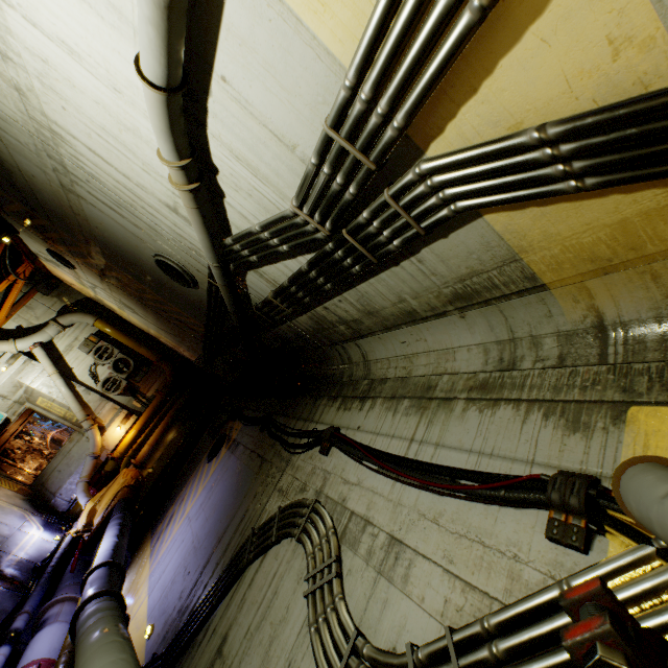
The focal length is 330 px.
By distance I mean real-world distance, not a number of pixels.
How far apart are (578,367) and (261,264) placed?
345 cm

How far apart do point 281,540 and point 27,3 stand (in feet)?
17.8

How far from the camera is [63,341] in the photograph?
1367 centimetres

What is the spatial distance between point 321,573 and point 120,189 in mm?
5071

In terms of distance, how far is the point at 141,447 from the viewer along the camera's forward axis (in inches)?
525

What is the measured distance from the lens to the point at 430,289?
121 inches

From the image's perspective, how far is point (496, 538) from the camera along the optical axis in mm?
2107

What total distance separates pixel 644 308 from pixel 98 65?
4392 millimetres

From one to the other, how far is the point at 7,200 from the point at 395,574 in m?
10.5

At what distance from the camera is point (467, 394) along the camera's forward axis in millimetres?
3047

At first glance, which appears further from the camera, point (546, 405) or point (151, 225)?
point (151, 225)

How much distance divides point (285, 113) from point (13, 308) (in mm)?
16188

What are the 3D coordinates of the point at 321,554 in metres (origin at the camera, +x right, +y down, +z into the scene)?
(-0.12, 2.13, 3.22)

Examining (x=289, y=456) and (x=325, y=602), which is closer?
(x=325, y=602)

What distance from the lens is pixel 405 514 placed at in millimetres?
2783

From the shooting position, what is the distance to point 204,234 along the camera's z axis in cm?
373

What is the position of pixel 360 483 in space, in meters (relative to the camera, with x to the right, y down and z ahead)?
(0.28, 1.56, 3.48)

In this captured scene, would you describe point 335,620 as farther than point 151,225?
No

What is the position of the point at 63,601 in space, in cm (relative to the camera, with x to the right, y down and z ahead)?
(-578, 572, 713)

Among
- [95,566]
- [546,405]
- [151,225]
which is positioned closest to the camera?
[546,405]

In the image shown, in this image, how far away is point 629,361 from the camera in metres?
2.10

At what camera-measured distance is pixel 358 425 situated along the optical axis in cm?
419

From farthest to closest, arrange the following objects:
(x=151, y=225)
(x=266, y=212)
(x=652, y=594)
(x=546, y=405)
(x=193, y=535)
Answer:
1. (x=193, y=535)
2. (x=151, y=225)
3. (x=266, y=212)
4. (x=546, y=405)
5. (x=652, y=594)
